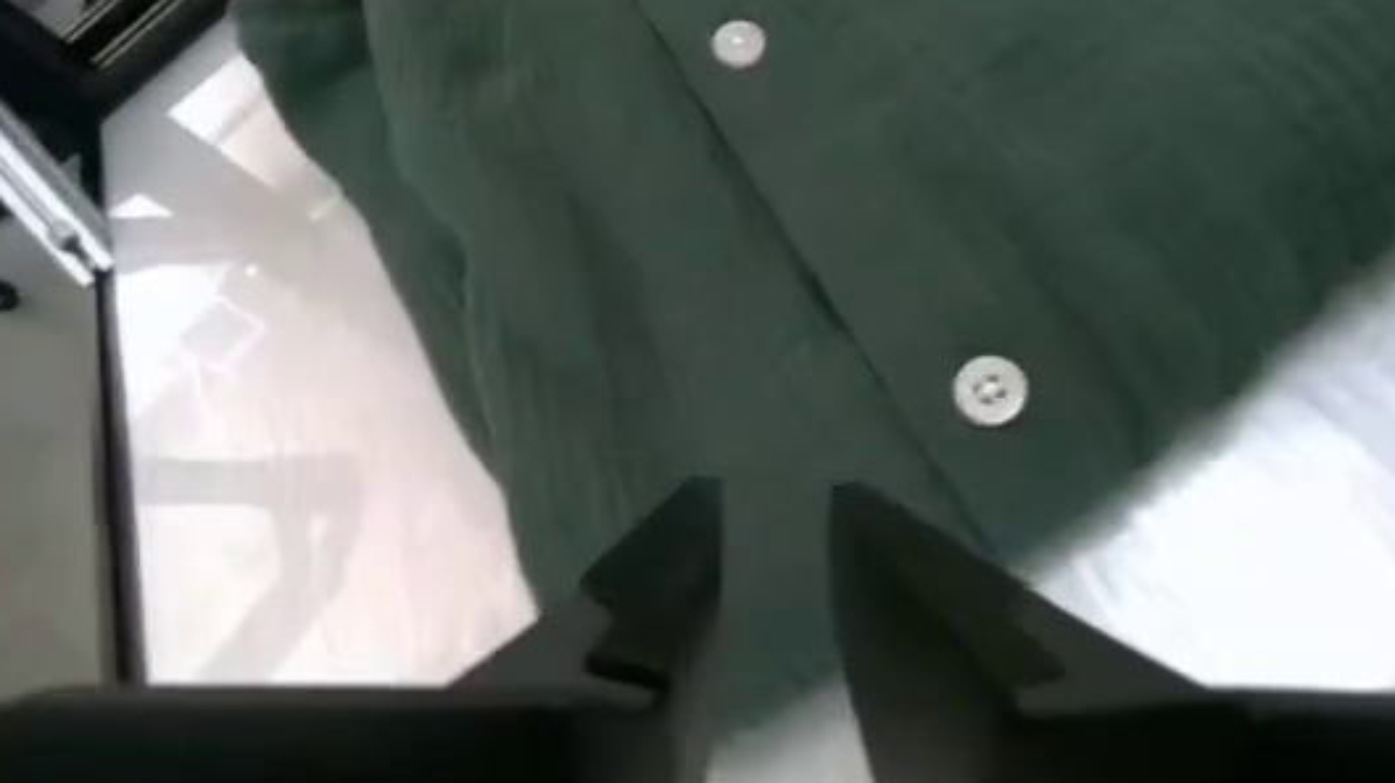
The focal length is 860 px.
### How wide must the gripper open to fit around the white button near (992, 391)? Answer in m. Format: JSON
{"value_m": 0.013}

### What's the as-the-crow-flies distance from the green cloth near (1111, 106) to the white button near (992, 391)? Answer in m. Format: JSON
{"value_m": 0.071}

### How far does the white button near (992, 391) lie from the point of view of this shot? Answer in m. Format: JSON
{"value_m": 0.166}

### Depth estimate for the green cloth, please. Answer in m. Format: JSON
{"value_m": 0.183}

